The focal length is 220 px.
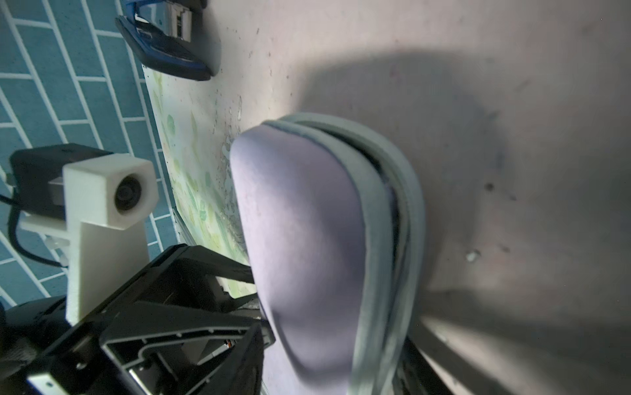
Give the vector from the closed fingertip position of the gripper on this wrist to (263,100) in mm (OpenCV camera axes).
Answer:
(-32, -107, 32)

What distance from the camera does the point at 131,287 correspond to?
14.2 centimetres

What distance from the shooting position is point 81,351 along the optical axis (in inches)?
4.51

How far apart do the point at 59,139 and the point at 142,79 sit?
0.163 meters

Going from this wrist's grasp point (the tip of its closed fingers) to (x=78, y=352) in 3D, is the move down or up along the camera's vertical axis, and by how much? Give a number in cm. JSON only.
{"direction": "down", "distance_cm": 2.0}

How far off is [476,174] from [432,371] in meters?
0.055

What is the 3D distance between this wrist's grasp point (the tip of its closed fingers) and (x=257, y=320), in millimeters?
44

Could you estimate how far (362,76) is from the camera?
3.04 inches

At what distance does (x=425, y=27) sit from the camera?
6.0cm

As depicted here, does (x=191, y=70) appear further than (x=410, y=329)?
Yes

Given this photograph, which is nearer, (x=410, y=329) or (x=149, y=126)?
(x=410, y=329)

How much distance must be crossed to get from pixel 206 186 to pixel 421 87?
0.882 feet

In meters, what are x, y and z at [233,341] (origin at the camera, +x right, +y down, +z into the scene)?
(-0.050, 0.076, 0.131)

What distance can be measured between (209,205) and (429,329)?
0.916 feet

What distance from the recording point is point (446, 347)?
8.1 cm

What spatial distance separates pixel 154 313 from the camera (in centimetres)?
12.3

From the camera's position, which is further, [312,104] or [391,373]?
[312,104]

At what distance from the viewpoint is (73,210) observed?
0.356 feet

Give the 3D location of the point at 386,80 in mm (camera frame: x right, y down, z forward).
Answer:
(22, -37, 71)

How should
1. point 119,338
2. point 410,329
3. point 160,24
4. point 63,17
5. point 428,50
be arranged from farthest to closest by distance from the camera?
point 63,17 > point 160,24 > point 119,338 > point 410,329 > point 428,50

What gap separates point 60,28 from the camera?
32.9 centimetres

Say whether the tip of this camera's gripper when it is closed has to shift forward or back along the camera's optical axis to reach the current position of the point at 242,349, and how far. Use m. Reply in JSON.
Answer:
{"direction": "back", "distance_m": 0.017}

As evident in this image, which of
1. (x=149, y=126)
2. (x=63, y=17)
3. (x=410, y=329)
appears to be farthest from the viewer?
(x=149, y=126)

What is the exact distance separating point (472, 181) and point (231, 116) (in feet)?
0.527

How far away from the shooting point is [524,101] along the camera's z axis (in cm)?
5.0

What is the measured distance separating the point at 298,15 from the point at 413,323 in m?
0.126

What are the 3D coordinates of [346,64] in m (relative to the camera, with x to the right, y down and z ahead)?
(0.010, -0.047, 0.080)
